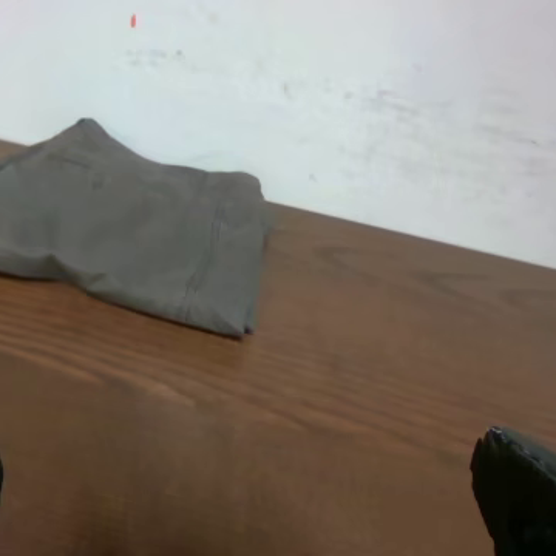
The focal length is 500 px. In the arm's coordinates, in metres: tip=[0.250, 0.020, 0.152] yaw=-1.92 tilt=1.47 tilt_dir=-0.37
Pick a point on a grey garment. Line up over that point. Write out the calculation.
Grey garment: at (99, 218)
Going straight down, the gripper lands: below the image
Offset right in the image ≈ -0.091 m
Offset up in the image ≈ 0.312 m
Image right, in the arm's axes = (cos(yaw), sin(yaw)) = (cos(-1.92), sin(-1.92)) = (-0.342, -0.940)
Image up, in the arm's axes = (-sin(yaw), cos(yaw)) = (0.940, -0.342)
Move = offset right × image right + offset up × image up = -0.091 × (-0.342, -0.940) + 0.312 × (0.940, -0.342) = (0.324, -0.021) m
Target = tip + move = (0.250, 0.020) + (0.324, -0.021) = (0.574, -0.001) m
Length of the move = √(0.324² + (-0.021)²) = 0.325 m
Lined up before moving (within 0.02 m)? 0.325 ≥ 0.02, so no
